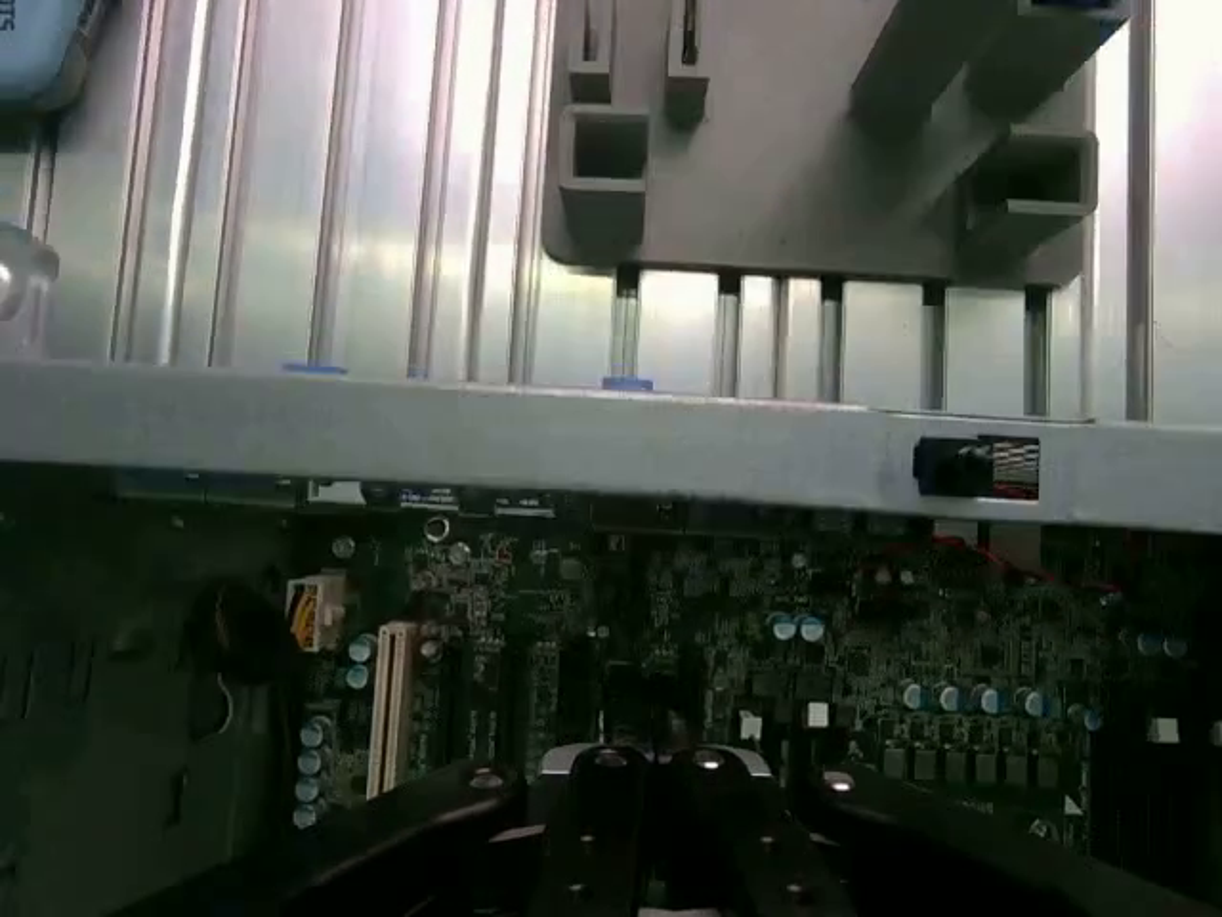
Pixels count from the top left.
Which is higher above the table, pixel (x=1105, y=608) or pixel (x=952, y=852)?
pixel (x=952, y=852)
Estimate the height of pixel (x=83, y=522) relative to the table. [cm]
11.1 cm
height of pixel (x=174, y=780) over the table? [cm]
5.8 cm
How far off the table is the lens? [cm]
27.1 cm
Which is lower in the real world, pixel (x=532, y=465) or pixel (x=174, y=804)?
pixel (x=174, y=804)
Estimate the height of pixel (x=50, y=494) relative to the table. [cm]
12.2 cm
